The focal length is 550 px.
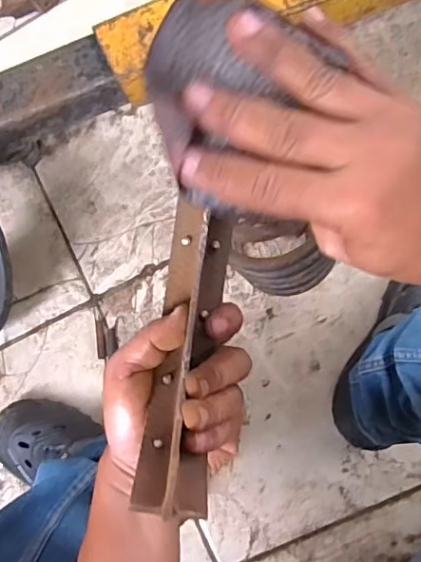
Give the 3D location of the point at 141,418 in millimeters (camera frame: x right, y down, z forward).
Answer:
(-41, 83, 318)

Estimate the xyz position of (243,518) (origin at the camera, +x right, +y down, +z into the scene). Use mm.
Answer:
(43, 315, 697)

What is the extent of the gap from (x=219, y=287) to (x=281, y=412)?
0.397 meters

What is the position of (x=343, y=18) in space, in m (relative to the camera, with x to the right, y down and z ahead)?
(0.142, -0.278, 0.624)

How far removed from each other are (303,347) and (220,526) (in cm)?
26.0

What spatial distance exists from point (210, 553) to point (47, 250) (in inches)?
18.53

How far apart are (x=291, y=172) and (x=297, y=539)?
23.22 inches

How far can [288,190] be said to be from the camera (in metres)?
0.241

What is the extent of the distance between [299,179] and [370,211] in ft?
0.106

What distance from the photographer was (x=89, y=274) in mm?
767

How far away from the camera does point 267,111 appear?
0.805 feet

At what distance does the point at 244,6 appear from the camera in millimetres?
253

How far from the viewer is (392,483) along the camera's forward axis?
684 millimetres

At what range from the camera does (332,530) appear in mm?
677

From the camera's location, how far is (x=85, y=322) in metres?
0.761

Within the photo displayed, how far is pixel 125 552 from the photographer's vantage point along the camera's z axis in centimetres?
31.1

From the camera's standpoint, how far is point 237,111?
24.5 centimetres
